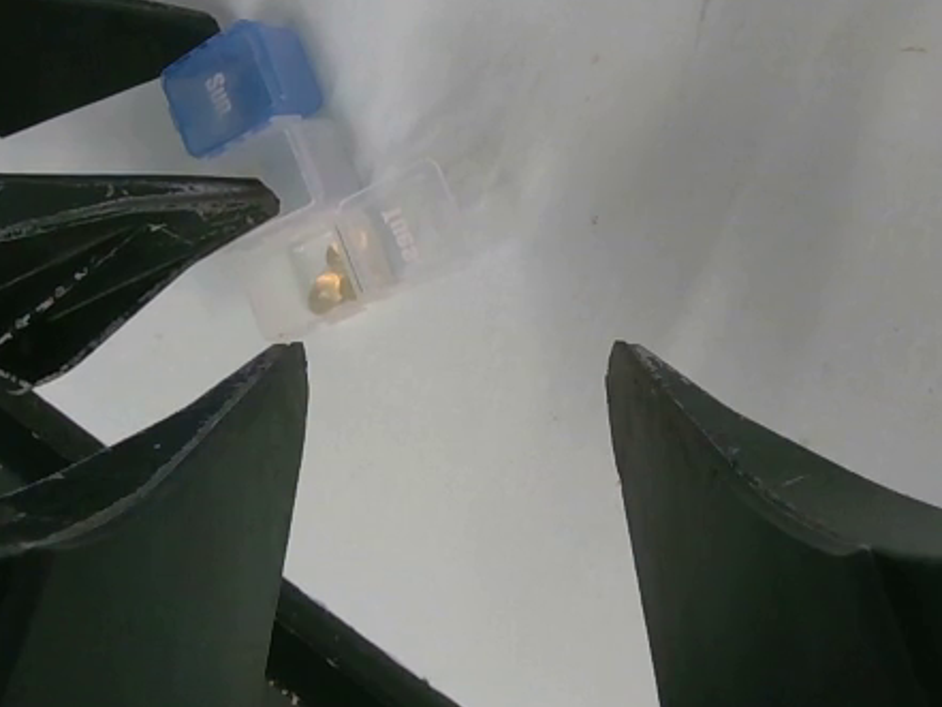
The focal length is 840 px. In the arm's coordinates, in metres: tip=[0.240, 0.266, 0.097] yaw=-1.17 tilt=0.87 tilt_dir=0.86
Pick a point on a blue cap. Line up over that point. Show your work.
Blue cap: pixel (246, 75)
Spot straight below the gripper: (595, 291)
Gap right in the image ~ -0.090 m
Gap up in the image ~ 0.057 m
Image right, in the arm's axes = (cos(yaw), sin(yaw)) = (cos(-1.17), sin(-1.17)) = (0.390, -0.921)
Image up, in the arm's axes = (-sin(yaw), cos(yaw)) = (0.921, 0.390)
Move = gap right * image right + gap up * image up = -0.090 * (0.390, -0.921) + 0.057 * (0.921, 0.390) = (0.017, 0.105) m
New position = tip + move = (0.240, 0.266) + (0.017, 0.105) = (0.257, 0.371) m
Length of the move = sqrt(0.017**2 + 0.105**2) = 0.106 m
Lined up before moving (within 0.02 m)? 0.106 >= 0.02, so no
